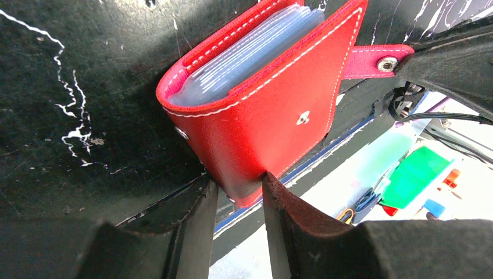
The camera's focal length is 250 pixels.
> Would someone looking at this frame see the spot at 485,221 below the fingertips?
Yes.
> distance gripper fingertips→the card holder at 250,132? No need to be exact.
About 0.06 metres.
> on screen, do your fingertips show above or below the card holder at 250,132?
Below.
